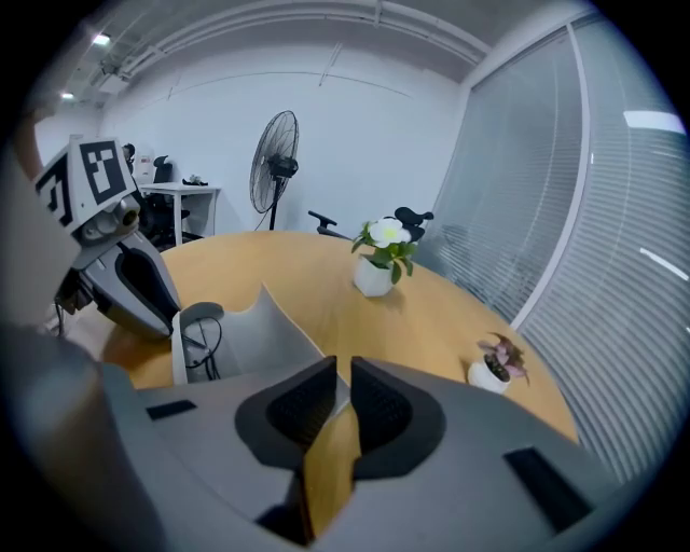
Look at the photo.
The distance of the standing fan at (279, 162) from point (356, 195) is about 71.7 cm.
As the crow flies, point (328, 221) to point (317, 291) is 107.2 cm.
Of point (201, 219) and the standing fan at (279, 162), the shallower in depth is the standing fan at (279, 162).
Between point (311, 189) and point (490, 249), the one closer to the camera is point (490, 249).
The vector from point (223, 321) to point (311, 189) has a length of 157.9 cm.
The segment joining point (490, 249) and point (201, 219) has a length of 278.5 cm.
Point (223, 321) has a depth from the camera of 15.3 cm.
